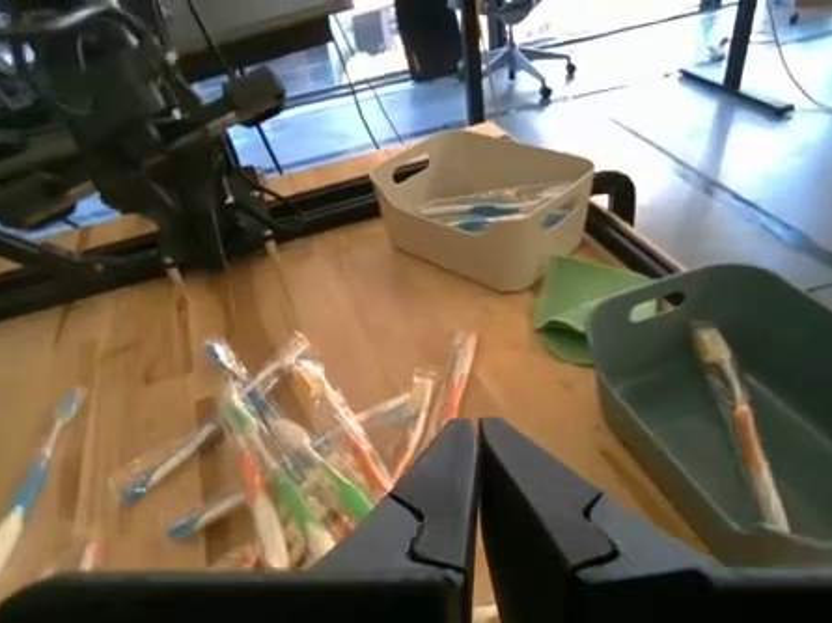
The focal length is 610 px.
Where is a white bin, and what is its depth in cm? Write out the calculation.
Pixel: (478, 165)
Edges: (373, 184), (583, 234)
Apparent size = √((583 - 373)² + (234 - 184)²) = 216 px
Physical size ≈ 21.6 cm
Depth = focal length × physical size / apparent size = 610 × 21.6 / 216 = 61.0 cm
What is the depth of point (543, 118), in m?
3.01
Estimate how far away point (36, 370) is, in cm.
55.2
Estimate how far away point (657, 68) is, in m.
3.29
